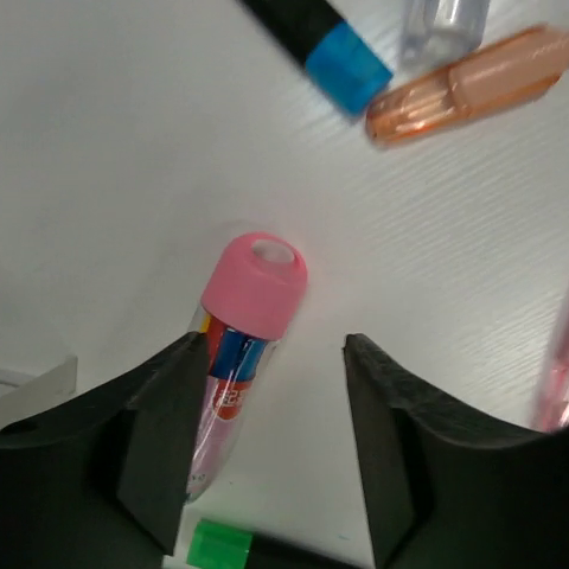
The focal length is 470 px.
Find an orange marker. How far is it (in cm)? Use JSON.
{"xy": [509, 74], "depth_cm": 19.1}
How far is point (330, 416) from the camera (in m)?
0.238
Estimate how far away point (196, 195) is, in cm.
22.6
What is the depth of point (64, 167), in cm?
23.2
